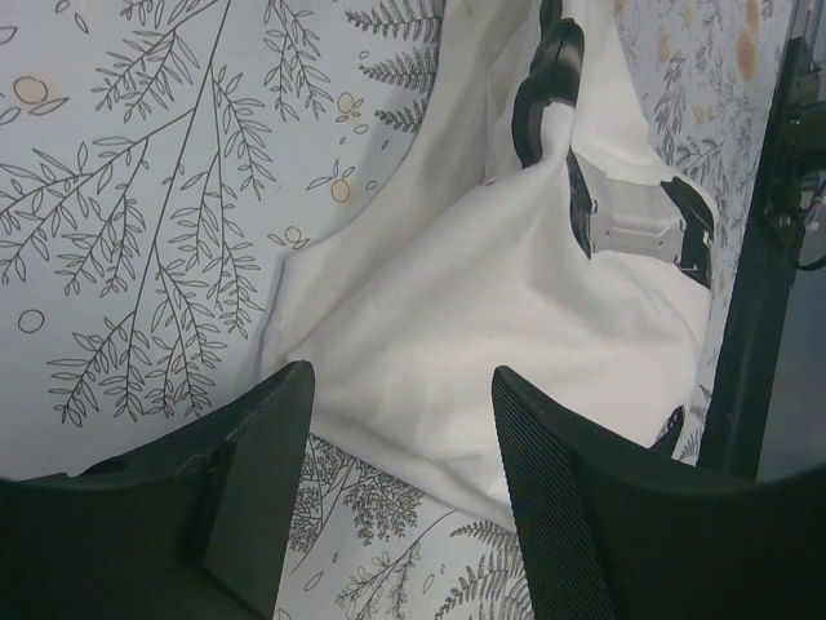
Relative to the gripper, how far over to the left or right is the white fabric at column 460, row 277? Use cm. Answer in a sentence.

Measured left/right from the fingertips, the white fabric at column 460, row 277 sits 2.2 centimeters right.

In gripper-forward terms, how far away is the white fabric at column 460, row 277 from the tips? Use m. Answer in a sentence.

Along the gripper's pointing direction, the white fabric at column 460, row 277 lies ahead of the fingertips by 0.047 meters.

